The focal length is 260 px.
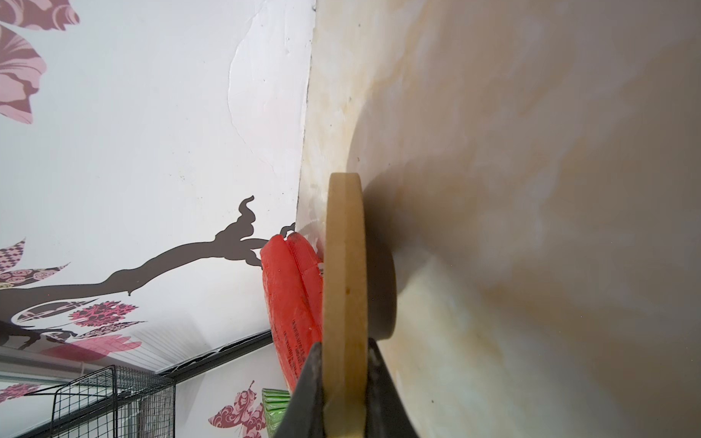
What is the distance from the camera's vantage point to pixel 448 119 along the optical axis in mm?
80

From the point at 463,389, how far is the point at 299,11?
238 millimetres

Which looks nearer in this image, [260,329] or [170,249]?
[170,249]

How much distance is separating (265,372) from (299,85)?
2.941 feet

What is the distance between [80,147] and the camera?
0.696 ft

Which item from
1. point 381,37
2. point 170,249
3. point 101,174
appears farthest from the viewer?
point 170,249

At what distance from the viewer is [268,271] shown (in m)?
0.220

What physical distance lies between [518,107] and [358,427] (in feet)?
0.260

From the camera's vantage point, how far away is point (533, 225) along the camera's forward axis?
0.213 feet

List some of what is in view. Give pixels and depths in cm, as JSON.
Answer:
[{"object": "wooden disc", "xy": [344, 259], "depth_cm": 7.9}]

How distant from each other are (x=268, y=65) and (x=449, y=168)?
193mm

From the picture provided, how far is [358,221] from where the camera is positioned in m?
0.087

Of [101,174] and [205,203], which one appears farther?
[205,203]

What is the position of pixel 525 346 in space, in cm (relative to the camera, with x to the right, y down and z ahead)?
(4.9, 3.3, 7.5)

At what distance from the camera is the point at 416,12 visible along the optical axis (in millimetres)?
81

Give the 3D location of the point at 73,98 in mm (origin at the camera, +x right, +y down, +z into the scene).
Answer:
(-209, -85, 183)

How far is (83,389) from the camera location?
0.545m

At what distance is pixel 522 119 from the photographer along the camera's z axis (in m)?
0.061
